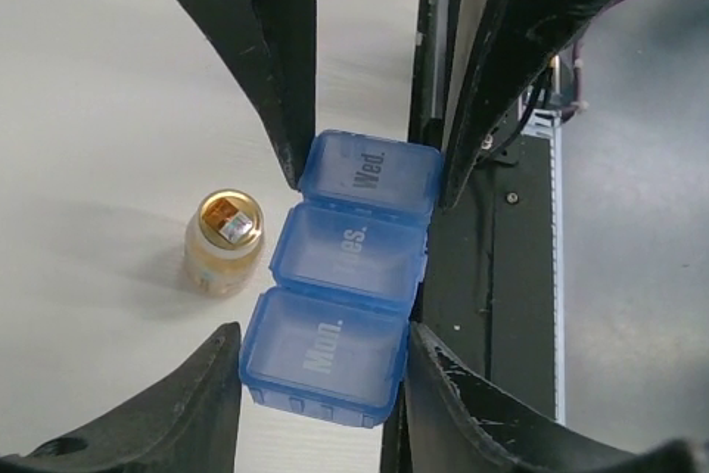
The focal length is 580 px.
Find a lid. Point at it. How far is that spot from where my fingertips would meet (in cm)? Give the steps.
Where the fingertips would meet: at (326, 337), depth ≈ 14.9 cm
Lid: at (366, 260), depth ≈ 16.2 cm
Forward = object depth − fingertip depth = 16.2 − 14.9 = 1.3 cm
Right of the fingertips ≈ 1.1 cm
Down from the fingertips ≈ -2.0 cm
Straight-line distance = √(forward² + right² + down²) = √(1.3² + 1.1² + (-2.0)²) = 2.6 cm
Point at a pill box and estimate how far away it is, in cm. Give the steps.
Pixel: (320, 358)
Edges: (309, 416), (336, 303)
Size in the image = √((336 − 309)² + (416 − 303)²) = 116 px
True size ≈ 3.1 cm
Distance = focal length × true size / size in the image = 580 × 3.1 / 116 = 15.5 cm
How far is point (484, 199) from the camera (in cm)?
50.0
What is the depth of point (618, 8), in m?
0.614
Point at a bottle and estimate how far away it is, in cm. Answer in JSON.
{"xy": [226, 227], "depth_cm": 33.6}
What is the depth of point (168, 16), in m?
0.472
